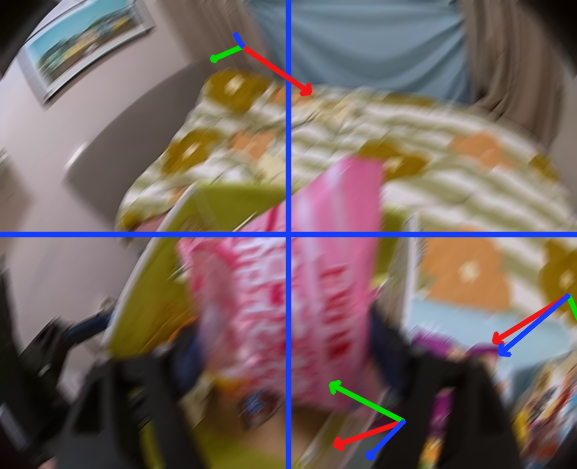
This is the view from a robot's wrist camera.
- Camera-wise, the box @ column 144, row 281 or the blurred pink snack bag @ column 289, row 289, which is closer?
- the blurred pink snack bag
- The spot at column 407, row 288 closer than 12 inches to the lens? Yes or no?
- yes
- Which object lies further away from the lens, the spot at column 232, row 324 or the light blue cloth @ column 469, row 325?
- the light blue cloth @ column 469, row 325
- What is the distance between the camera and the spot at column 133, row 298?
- 7.9 inches
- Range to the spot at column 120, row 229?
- 27.6 inches
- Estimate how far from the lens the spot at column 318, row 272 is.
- 3.3 inches
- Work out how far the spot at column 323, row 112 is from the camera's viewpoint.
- 29.6 inches
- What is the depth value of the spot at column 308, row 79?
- 43.6 inches
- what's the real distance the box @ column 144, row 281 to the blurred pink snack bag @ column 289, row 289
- 8.2 inches
